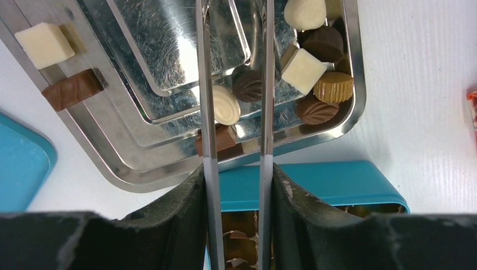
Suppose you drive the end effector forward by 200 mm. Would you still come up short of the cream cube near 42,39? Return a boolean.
False
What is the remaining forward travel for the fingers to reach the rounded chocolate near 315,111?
~6.7 cm.
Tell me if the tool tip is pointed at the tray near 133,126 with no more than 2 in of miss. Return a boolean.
False
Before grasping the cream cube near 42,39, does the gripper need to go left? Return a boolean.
True
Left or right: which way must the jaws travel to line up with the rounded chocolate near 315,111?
Right.
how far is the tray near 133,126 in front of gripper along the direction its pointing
~7.2 cm.
